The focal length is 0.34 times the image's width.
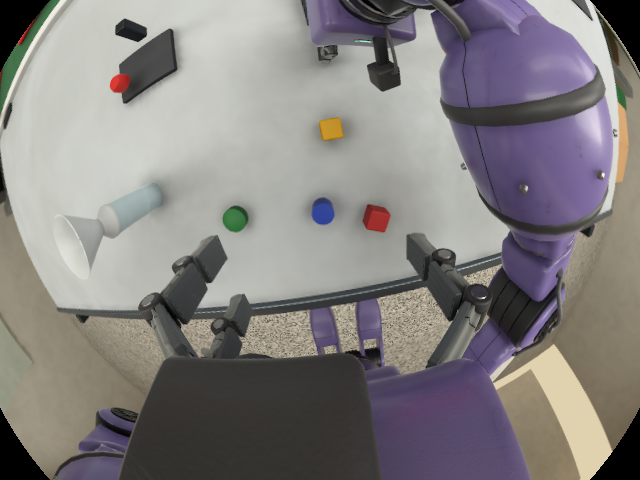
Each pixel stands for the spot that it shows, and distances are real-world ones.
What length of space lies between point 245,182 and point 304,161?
0.346ft

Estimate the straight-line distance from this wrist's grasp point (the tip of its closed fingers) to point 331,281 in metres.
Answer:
0.297

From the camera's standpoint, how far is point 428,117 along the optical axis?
0.295 m

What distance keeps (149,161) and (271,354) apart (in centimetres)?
207.3

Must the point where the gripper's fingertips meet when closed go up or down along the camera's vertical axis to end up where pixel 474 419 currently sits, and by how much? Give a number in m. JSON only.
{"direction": "down", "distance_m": 0.016}

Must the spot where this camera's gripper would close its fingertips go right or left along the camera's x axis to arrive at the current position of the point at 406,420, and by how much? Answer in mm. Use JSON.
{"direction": "right", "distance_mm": 16}

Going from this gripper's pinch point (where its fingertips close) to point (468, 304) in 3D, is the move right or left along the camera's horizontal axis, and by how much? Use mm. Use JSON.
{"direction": "right", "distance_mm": 67}

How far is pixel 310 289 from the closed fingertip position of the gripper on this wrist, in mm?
310

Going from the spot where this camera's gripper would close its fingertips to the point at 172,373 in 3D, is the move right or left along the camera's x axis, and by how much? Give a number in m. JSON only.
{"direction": "left", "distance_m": 0.020}

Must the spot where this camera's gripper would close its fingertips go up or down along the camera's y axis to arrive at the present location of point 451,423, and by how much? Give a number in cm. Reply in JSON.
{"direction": "down", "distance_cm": 1.6}

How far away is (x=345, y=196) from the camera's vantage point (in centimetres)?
36.0

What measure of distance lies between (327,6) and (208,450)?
0.219 meters

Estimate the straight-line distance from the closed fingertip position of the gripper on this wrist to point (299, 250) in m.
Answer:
0.255

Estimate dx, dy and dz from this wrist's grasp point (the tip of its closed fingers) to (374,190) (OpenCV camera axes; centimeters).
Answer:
(9.4, -10.0, 20.3)

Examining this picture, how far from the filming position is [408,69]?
0.258 metres

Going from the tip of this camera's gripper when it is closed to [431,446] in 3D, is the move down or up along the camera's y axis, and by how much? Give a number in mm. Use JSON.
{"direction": "down", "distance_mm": 18}

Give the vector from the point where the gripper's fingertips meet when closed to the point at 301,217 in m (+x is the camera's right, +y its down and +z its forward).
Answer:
(-0.031, -0.055, 0.223)

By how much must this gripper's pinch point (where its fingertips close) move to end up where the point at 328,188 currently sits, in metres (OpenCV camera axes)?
(0.015, -0.102, 0.200)

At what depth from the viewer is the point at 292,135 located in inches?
12.28

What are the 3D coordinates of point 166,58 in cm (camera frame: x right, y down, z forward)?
(-26.5, -31.4, 21.4)
